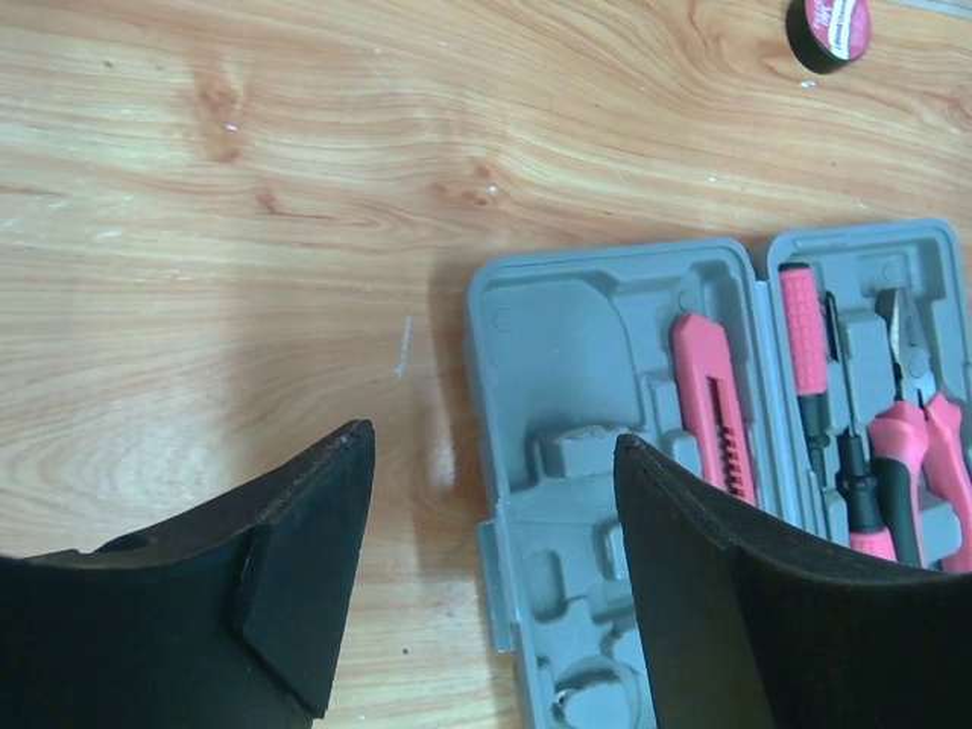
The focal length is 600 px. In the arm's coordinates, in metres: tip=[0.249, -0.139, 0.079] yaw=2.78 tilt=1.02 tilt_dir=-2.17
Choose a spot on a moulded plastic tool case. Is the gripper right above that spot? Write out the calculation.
Moulded plastic tool case: at (568, 334)
Where the gripper would land: (427, 439)
Gap right in the picture: about 0.053 m
Gap up in the picture: about 0.040 m
Picture right, in the arm's axes = (cos(yaw), sin(yaw)) = (cos(2.78), sin(2.78)) = (-0.935, 0.354)
Picture up, in the arm's axes = (-sin(yaw), cos(yaw)) = (-0.354, -0.935)
Move = gap right * picture right + gap up * picture up = 0.053 * (-0.935, 0.354) + 0.040 * (-0.354, -0.935) = (-0.064, -0.019) m
Target = tip + move = (0.249, -0.139) + (-0.064, -0.019) = (0.185, -0.158) m
Distance to move = sqrt((-0.064)^2 + (-0.019)^2) = 0.067 m
Lined up (within 0.02 m)? 0.067 >= 0.02, so no
